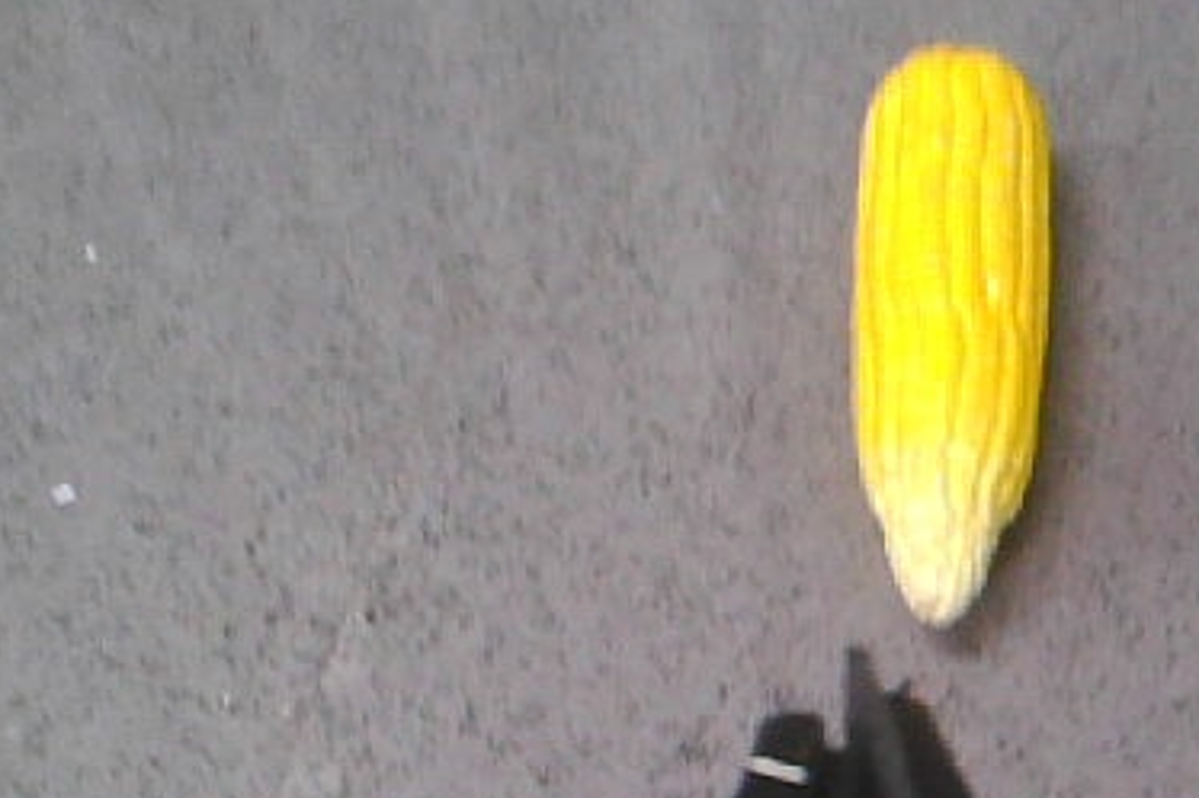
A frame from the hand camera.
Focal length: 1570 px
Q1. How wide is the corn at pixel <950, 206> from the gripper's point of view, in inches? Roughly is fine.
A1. about 2in

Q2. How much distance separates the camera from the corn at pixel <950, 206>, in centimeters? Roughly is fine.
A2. about 39cm

